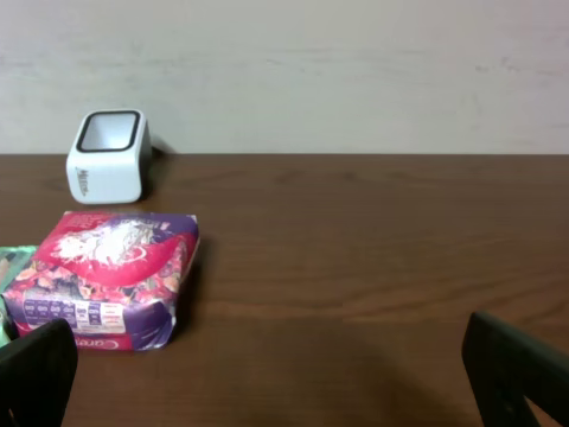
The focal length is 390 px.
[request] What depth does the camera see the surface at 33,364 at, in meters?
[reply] 0.074 m or so.
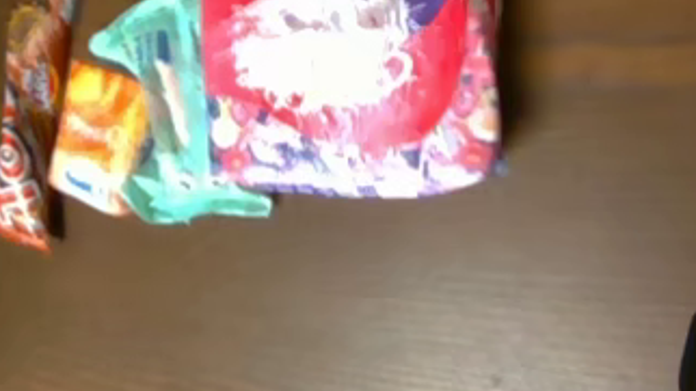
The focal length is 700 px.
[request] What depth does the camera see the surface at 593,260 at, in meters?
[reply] 0.302 m or so.
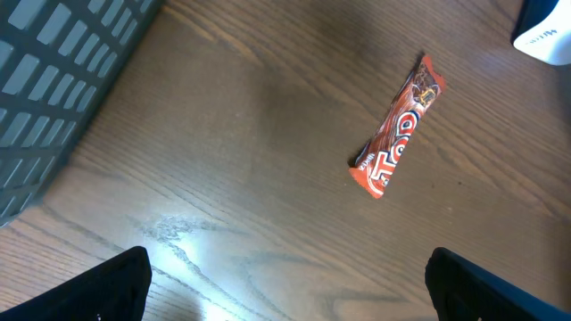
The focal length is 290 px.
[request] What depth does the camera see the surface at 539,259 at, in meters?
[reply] 0.389 m or so.
